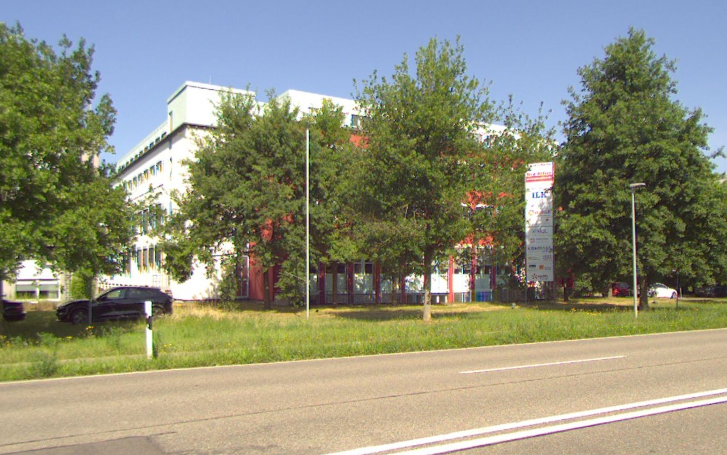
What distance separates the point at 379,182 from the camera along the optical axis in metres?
23.7

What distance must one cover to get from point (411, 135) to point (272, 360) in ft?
43.7

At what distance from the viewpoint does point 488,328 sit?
54.3 ft

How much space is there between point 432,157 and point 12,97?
43.9ft

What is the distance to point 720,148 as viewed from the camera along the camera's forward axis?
32634 millimetres

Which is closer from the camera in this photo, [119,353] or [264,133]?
[119,353]

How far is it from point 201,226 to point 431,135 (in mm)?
16648

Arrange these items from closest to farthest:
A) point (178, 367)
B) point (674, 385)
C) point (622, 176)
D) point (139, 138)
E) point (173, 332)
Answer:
point (674, 385)
point (178, 367)
point (173, 332)
point (622, 176)
point (139, 138)

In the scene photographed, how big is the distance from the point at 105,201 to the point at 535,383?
14021 millimetres

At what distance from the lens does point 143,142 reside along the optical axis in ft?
214

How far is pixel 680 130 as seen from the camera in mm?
30588

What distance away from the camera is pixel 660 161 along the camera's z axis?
2946cm

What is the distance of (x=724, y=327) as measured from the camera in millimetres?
16729

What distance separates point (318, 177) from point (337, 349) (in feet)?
76.1

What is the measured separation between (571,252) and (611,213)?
8.94 feet

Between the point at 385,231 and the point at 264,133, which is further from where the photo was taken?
the point at 264,133

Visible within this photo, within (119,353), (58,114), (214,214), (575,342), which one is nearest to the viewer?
(119,353)

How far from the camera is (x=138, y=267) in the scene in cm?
5867

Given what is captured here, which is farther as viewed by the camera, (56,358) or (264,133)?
(264,133)

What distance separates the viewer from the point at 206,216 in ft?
111

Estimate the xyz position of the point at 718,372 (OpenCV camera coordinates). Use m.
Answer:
(4.94, 1.94, 8.56)

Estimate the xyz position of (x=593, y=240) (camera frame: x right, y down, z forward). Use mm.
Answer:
(11524, 641, 31144)

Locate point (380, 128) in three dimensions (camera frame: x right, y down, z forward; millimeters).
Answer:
(616, -3407, 22521)
